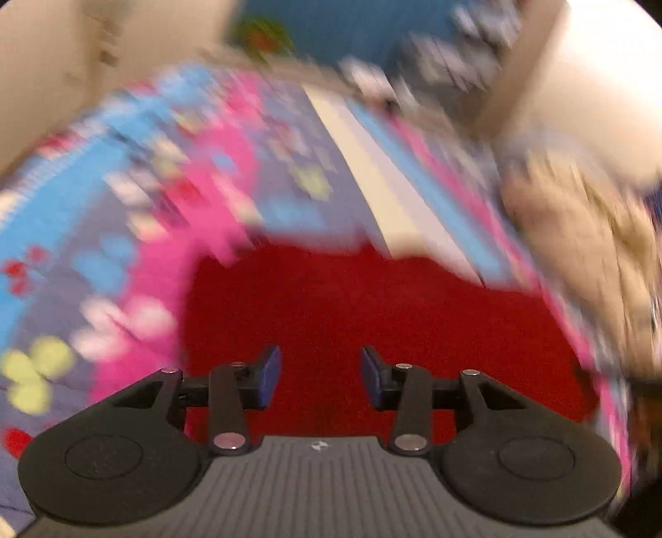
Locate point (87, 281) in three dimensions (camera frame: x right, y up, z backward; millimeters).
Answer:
(-210, -3, -218)

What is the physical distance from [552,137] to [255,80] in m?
1.218

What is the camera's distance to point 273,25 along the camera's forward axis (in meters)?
1.481

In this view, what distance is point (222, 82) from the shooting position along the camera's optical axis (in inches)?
35.42

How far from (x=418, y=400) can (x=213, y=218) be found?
0.329 meters

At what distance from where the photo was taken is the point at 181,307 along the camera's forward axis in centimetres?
24.3

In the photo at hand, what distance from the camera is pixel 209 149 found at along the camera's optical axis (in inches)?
18.94

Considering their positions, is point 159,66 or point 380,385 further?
point 159,66

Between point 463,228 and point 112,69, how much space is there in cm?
197.4

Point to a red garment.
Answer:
[372,331]

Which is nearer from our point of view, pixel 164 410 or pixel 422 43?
pixel 164 410

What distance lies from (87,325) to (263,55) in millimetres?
1936

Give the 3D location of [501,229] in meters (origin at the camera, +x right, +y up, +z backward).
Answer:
(0.520, 0.140, -0.779)

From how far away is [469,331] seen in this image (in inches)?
12.91

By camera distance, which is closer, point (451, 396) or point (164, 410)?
point (164, 410)

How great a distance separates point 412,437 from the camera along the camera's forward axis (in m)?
0.061

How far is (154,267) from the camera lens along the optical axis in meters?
0.261

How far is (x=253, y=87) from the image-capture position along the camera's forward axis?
952 mm
